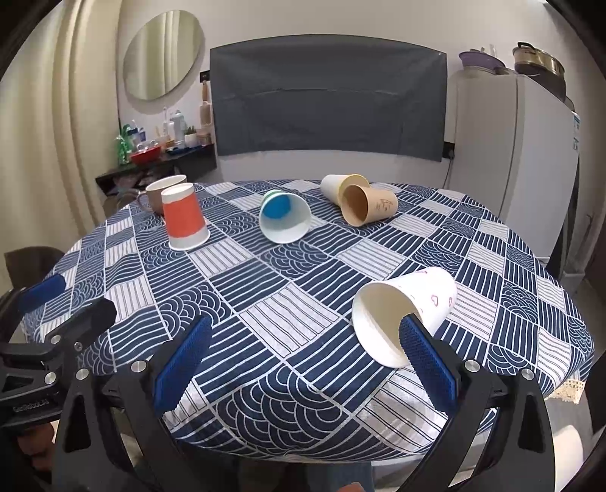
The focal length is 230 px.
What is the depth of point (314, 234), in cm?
36.4
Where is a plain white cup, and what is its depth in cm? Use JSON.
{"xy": [285, 216], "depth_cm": 35.8}
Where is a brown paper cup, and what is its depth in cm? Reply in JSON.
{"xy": [356, 212], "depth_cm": 40.7}
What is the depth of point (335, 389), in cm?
15.7
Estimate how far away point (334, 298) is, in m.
0.25
